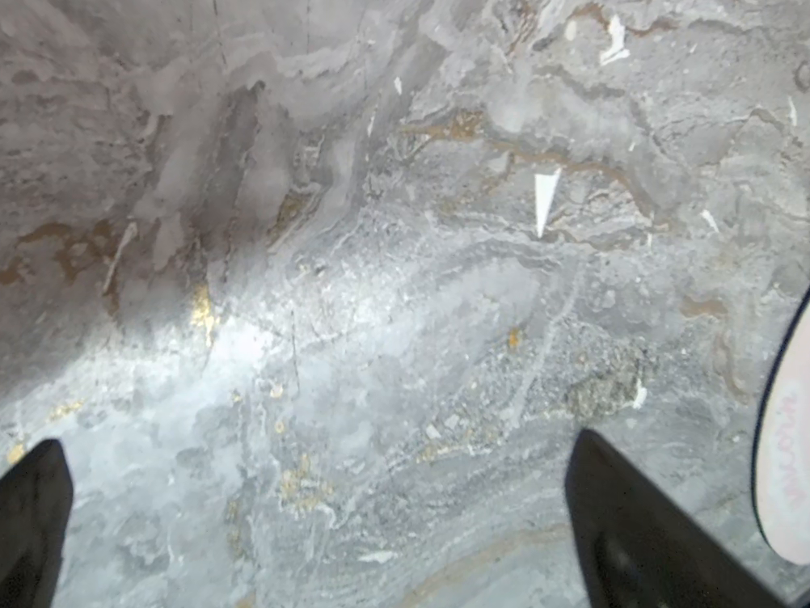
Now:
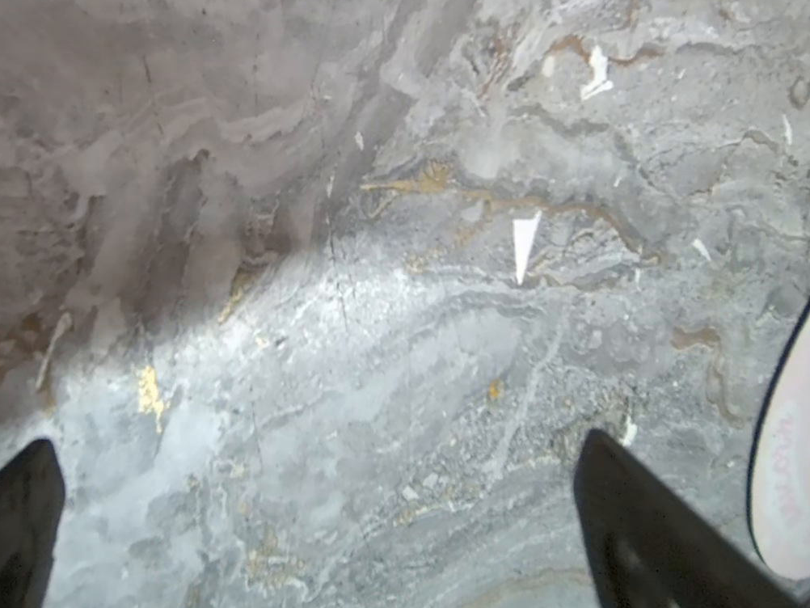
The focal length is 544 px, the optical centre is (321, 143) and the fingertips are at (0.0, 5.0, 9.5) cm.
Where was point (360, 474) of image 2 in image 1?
[387, 408]
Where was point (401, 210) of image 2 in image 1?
[433, 155]
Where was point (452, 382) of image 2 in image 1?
[475, 326]
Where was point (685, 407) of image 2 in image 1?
[693, 376]
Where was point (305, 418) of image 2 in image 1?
[339, 346]
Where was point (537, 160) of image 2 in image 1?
[558, 119]
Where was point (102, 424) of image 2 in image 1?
[158, 331]
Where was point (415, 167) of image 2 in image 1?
[447, 115]
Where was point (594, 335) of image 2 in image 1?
[608, 294]
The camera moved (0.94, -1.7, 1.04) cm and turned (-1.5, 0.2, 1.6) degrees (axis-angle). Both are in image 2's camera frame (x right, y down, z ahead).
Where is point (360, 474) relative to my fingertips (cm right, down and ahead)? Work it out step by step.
Match in image 1: (387, 408)
Lens distortion: small
Without the rotation = (387, 408) rotated by (1.5, -0.2, -1.6) degrees = (391, 389)
Disparity in y = 389 - 474 = -85 px
Pixels from centre = 389 - 143 = 246 px
Depth = (focal length × move down - pixels from centre × move ahead) / disparity = (544 × (-1.7) - 246 × 1.04) / (-85) = (-924.8 - 255.84) / (-85) = -1180.64 / (-85) = 13.9 cm
Right of the camera ≈ 1.0 cm
Down from the camera ≈ 7.9 cm
From the fingertips = (right, down, depth) - fingertips = (1.0, 7.9, 13.9) - (0.0, 5.0, 9.5) = (1.0, 2.9, 4.4) cm
Would closing now pinch that exact spot? no
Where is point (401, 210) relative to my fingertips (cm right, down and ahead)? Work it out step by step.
Match in image 1: (433, 155)
Lens distortion: small
Without the rotation = (433, 155) rotated by (1.5, -0.2, -1.6) degrees = (431, 138)
Disparity in y = 138 - 210 = -72 px
Pixels from centre = 138 - 143 = -5 px
Depth = (focal length × move down - pixels from centre × move ahead) / disparity = (544 × (-1.7) - (-5) × 1.04) / (-72) = (-924.8 - (-5.2)) / (-72) = -919.6 / (-72) = 12.8 cm
Right of the camera = (x - centre x) × depth / focal length = (401 - 321) × 12.8 / 544 = 1.9 cm
Down from the camera = (y - centre y) × depth / focal length = (210 - 143) × 12.8 / 544 = 1.6 cm
From the fingertips = (right, down, depth) - fingertips = (1.9, 1.6, 12.8) - (0.0, 5.0, 9.5) = (1.9, -3.4, 3.3) cm
Would closing now pinch that exact spot? no
